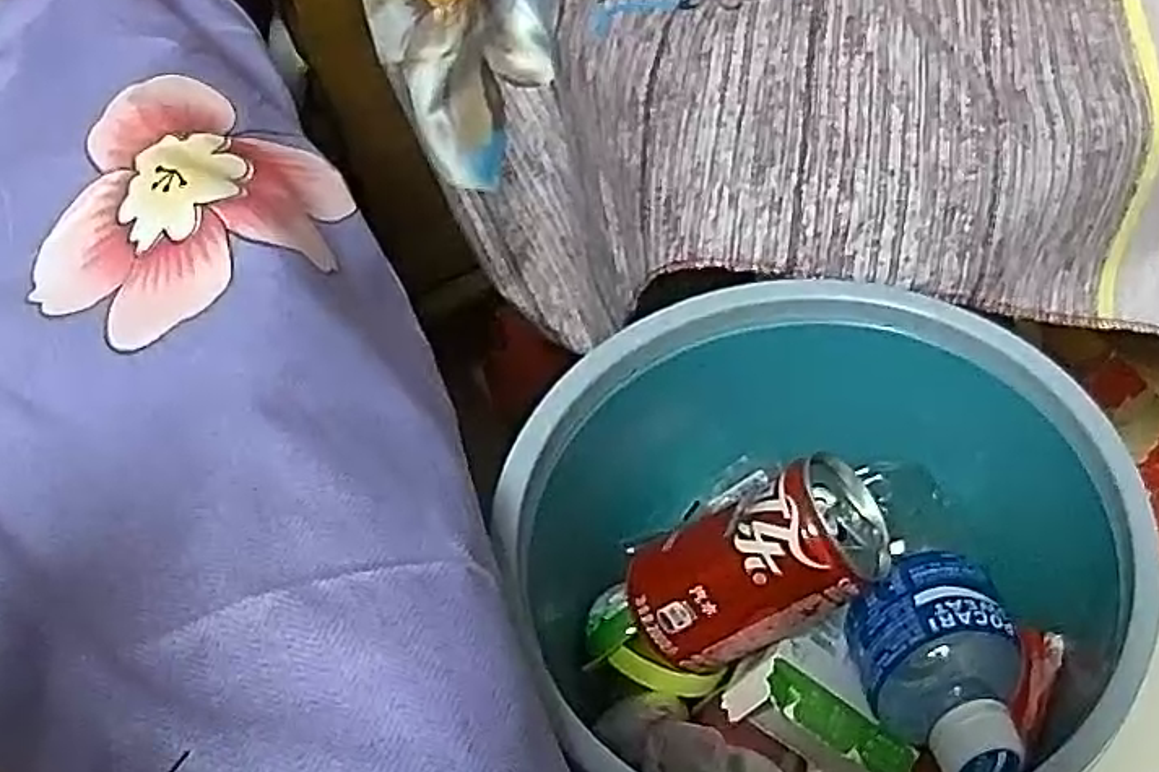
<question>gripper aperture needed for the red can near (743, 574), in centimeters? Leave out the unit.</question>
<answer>5.2</answer>
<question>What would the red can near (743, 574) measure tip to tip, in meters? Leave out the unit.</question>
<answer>0.102</answer>
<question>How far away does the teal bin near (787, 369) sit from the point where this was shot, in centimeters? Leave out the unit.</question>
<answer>40.6</answer>
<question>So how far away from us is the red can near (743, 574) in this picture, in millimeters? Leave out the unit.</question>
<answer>358</answer>
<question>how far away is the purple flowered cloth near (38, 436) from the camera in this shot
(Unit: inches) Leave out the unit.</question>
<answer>12.3</answer>
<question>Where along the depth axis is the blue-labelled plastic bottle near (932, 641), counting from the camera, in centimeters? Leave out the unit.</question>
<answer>33.9</answer>
